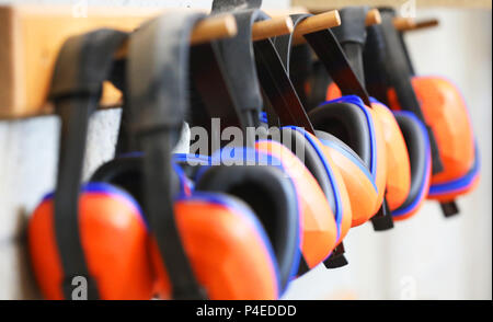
I'd like to know how much farther the orange ear cup near (x=308, y=205) is than the padded headband near (x=161, y=129) from where the camera is.
=> 97 mm
I'd like to know how much farther the orange ear muff near (x=355, y=151) is than the hanging ear protector near (x=204, y=206) from where the camera is.
=> 249 mm
I'd like to know how much farther point (x=413, y=133) is than the black ear cushion near (x=263, y=204) from where the camera is.
=> 313 mm
